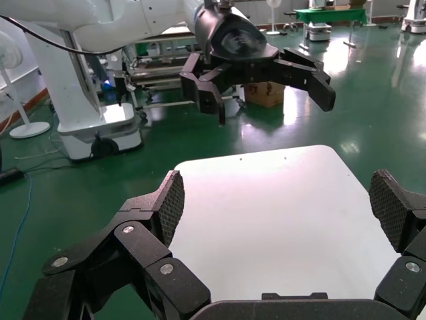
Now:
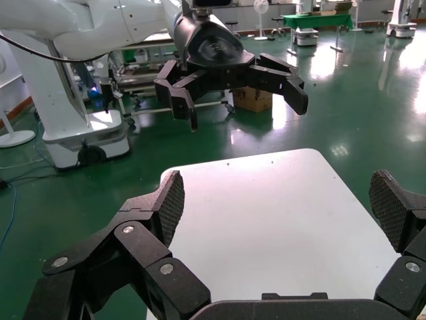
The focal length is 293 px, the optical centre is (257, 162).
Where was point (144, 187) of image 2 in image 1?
[154, 180]
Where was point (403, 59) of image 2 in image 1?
[418, 56]
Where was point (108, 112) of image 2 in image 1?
[120, 105]
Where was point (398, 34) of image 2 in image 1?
[414, 30]
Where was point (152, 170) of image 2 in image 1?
[162, 163]
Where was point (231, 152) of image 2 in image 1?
[242, 147]
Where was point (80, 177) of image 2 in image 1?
[93, 169]
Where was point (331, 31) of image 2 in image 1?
[344, 26]
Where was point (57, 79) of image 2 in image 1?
[72, 71]
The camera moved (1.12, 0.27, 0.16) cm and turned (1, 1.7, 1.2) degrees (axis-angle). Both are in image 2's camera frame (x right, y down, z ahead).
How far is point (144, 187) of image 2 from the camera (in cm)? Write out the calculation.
Match in image 1: (154, 180)
Lens distortion: small
With the camera's turn undone = (154, 180) rotated by (-1, -1.7, -1.2) degrees = (144, 188)
Parallax in y = 188 - 187 = 1 px, too small to triangulate
Depth: about 220.0 cm
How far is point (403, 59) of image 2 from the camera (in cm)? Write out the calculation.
Match in image 1: (418, 56)
Lens distortion: small
With the camera's turn undone = (418, 56) rotated by (-1, -1.7, -1.2) degrees = (404, 60)
Parallax in x = 404 - 403 = 1 px, too small to triangulate
Depth: about 511.6 cm
